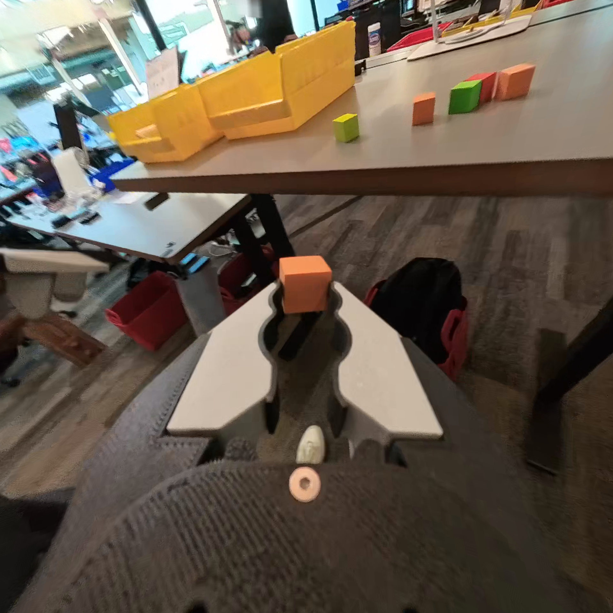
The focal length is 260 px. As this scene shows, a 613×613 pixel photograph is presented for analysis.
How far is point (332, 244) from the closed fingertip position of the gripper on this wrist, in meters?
1.814

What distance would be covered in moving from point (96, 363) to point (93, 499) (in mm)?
2174

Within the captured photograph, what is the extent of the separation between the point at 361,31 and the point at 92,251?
3047 mm

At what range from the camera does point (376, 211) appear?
2.032m

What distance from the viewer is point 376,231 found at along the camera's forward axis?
186.8 centimetres

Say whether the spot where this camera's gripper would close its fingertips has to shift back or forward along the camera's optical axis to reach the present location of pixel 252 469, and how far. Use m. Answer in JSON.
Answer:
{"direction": "back", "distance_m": 0.100}

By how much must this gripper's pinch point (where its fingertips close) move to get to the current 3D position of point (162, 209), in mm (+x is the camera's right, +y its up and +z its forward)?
(-665, 433, 1036)

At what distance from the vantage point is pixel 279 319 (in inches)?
59.81

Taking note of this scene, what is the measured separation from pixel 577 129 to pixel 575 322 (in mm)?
1255

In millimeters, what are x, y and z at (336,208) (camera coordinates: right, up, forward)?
(259, 848, 2230)

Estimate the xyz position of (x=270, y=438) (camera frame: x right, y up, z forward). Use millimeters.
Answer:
(-153, -567, 1103)

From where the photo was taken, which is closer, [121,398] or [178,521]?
[178,521]

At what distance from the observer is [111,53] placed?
15.361 ft

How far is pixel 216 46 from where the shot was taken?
183.55 inches

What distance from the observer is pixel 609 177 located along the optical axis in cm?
19.9

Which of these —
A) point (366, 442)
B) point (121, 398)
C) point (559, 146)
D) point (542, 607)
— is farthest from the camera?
point (121, 398)

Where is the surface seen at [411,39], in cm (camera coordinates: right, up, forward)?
(70.4, 179.6, 173.1)

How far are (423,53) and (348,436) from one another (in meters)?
0.882

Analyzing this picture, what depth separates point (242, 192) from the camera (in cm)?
42.2

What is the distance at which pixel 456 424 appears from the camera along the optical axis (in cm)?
6.5

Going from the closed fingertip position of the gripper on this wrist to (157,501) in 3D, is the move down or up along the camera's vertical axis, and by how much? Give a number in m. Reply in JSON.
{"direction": "down", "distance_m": 0.050}

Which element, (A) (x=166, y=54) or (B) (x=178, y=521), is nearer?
(B) (x=178, y=521)

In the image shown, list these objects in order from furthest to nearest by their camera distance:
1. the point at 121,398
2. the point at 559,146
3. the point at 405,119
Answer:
1. the point at 121,398
2. the point at 405,119
3. the point at 559,146

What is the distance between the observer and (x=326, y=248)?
1887 mm

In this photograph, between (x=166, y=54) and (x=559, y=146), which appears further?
(x=166, y=54)

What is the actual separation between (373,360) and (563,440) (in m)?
1.205

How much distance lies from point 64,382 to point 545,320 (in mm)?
2715
